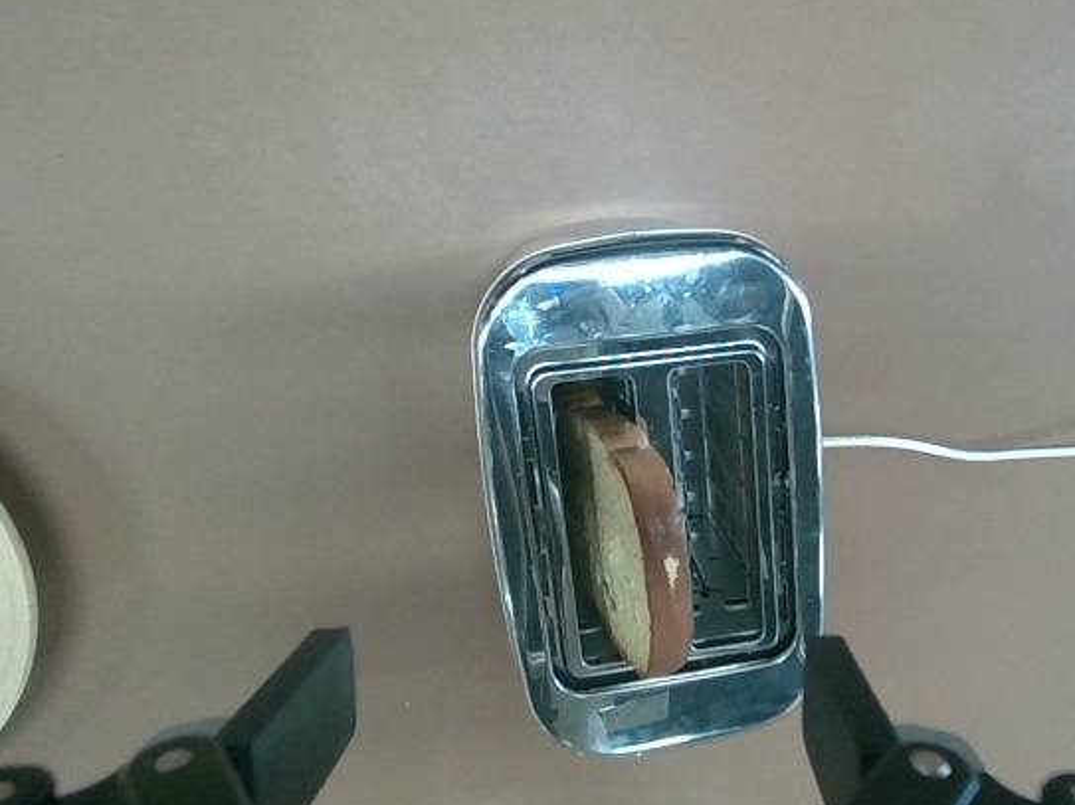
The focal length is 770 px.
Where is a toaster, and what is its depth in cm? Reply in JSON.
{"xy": [519, 491], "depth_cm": 34.0}
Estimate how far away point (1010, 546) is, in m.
0.59
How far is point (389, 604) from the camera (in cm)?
53.0
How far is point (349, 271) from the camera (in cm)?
48.2
